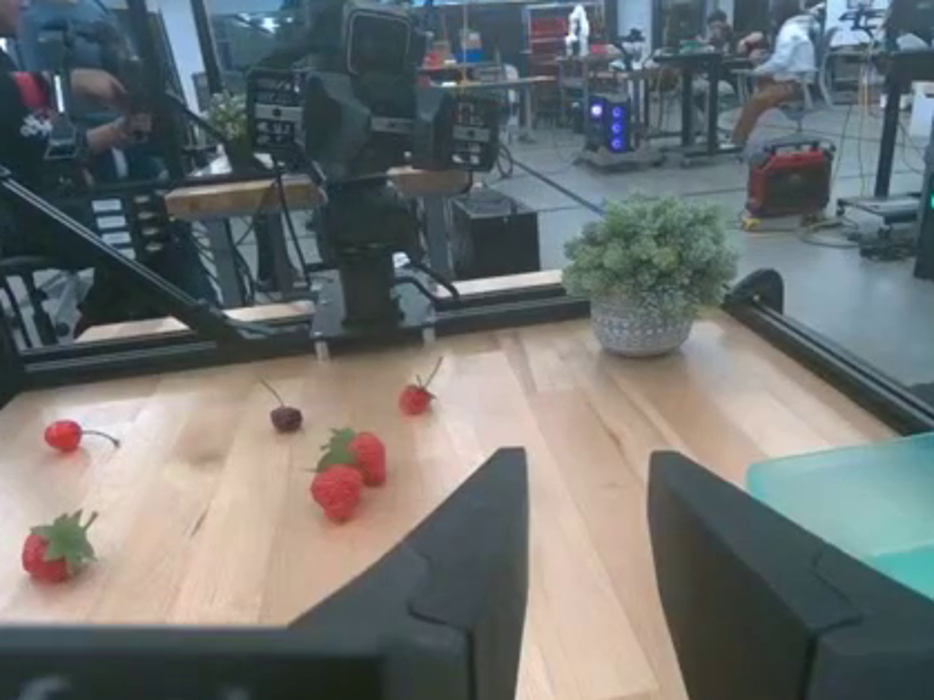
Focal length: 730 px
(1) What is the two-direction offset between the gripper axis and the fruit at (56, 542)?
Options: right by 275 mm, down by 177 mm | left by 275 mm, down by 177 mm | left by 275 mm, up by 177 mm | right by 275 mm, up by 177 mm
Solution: left by 275 mm, down by 177 mm
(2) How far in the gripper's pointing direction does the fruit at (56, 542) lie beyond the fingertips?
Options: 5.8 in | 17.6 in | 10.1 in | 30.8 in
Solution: 10.1 in
